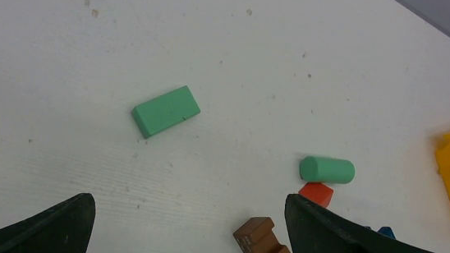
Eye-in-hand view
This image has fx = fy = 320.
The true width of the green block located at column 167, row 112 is 3.0 cm.
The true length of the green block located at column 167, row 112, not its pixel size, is 6.2 cm.
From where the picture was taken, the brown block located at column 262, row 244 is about 30.4 cm away.
